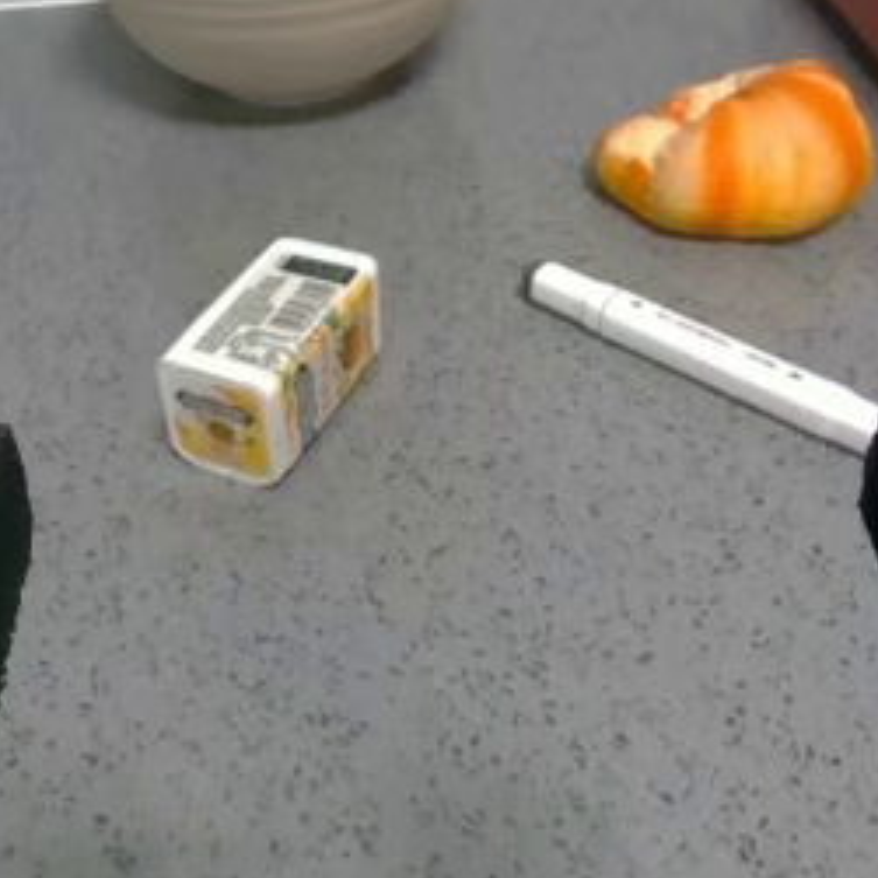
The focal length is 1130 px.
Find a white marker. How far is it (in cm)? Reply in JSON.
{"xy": [613, 313], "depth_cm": 39.5}
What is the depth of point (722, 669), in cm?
30.5
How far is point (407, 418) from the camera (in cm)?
38.2
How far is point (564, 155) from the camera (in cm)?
49.5
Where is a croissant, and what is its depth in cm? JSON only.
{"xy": [746, 162], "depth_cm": 41.8}
